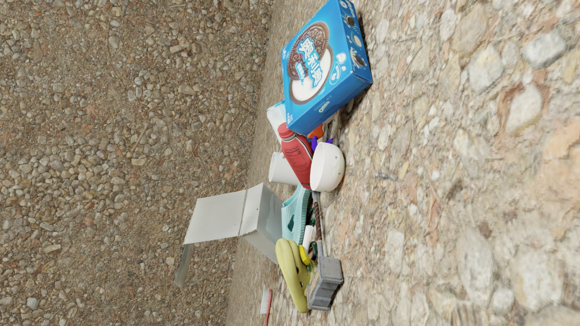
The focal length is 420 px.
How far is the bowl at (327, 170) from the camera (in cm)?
86.6
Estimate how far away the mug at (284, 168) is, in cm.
123.8
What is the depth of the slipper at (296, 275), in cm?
91.3
